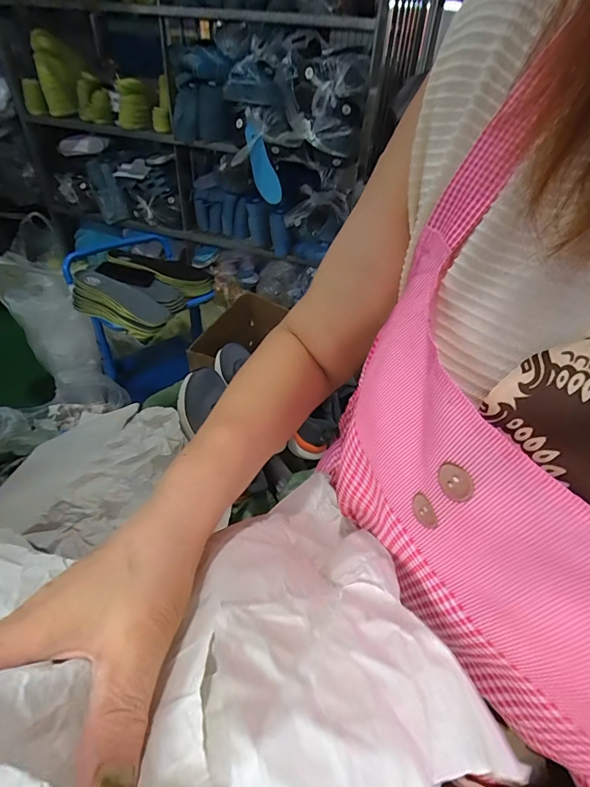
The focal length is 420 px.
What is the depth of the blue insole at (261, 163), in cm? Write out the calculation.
Edge pixels: (246, 124), (276, 205)
Real size: about 29.3 cm
Size in the image = sqrt((276 - 246)^2 + (205 - 124)^2) = 86 px
Depth = focal length * real size / size in the image = 420 * 29.3 / 86 = 143.1 cm
